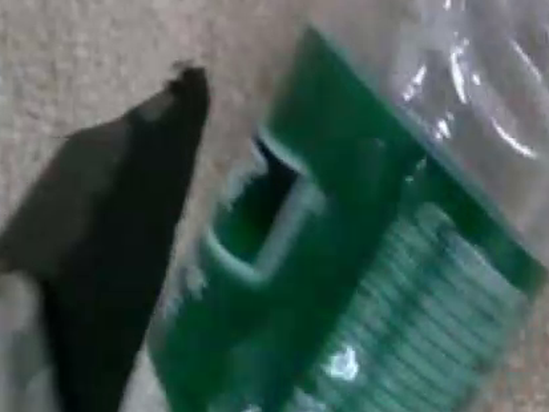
At what distance from the camera does the spot at 197,47 appear? Roughly is fine. about 17 cm
Need the camera-distance difference: the spot at 382,254 minus the spot at 16,344. Roughly is fine. about 4 cm
Depth reading at the spot at 441,219? Roughly is fine. about 11 cm
Is the spot at 91,222 further away from the camera than the spot at 32,55? no
What is the direct line distance between the spot at 283,406 and the spot at 32,55? Roughly is fine. about 10 cm
